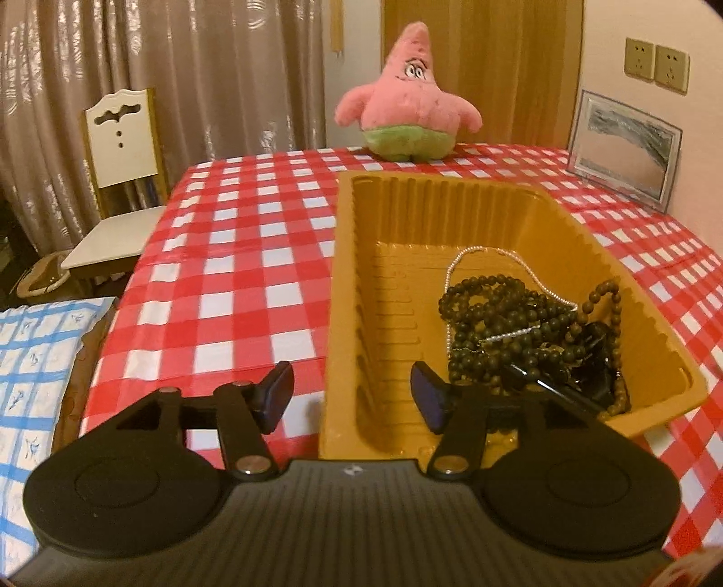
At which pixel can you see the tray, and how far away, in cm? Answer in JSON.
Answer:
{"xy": [348, 289], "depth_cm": 16.9}

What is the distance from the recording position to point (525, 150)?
0.63 m

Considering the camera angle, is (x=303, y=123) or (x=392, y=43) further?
(x=303, y=123)

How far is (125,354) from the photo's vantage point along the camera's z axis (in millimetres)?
208

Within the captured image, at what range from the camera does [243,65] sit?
112.2 cm

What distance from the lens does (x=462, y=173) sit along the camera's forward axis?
0.50 meters

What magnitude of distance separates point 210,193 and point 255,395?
0.41m

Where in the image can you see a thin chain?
[479, 258]

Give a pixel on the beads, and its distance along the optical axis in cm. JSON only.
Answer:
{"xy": [497, 325], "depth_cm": 20.6}

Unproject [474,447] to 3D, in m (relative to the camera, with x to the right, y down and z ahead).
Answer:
(0.027, 0.036, 0.065)

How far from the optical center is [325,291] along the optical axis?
0.27 m

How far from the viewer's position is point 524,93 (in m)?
0.59

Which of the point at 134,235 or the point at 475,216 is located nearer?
the point at 475,216

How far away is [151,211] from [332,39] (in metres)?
0.97

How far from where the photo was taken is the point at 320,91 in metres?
1.22

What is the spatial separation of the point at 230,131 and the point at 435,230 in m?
1.28

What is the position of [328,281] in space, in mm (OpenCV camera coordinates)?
(-20, -4, 282)

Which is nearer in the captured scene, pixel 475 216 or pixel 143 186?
pixel 475 216

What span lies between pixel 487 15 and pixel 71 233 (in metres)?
1.92

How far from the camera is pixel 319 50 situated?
110.9 centimetres
